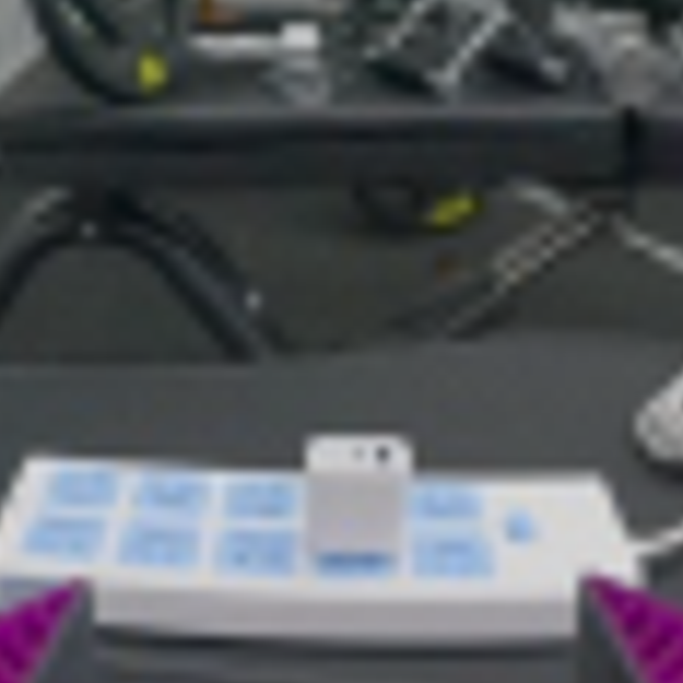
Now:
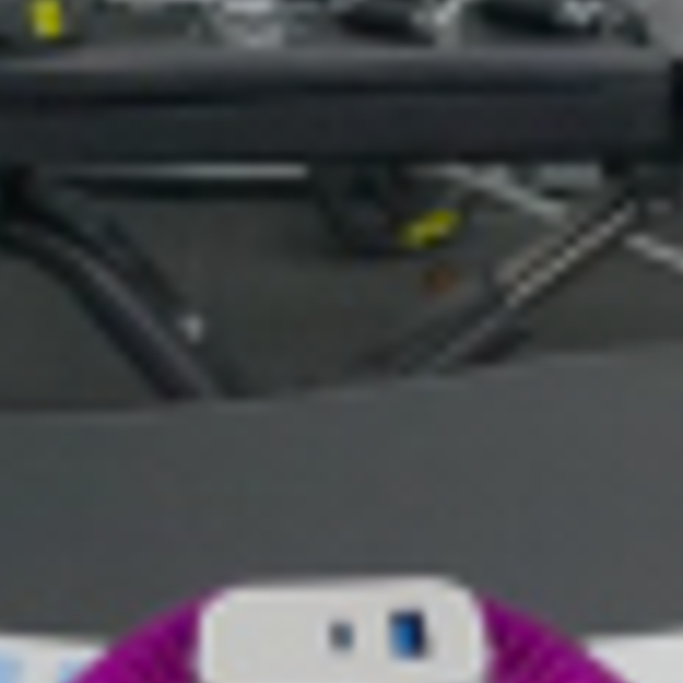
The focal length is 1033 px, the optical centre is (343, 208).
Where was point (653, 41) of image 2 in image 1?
[609, 96]
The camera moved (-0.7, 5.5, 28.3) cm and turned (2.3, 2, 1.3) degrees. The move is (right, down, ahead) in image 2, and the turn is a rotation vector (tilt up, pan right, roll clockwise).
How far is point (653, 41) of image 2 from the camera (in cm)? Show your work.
Match in image 1: (609, 96)
Lens distortion: too large to triangulate
Estimated depth ≈ 83.3 cm
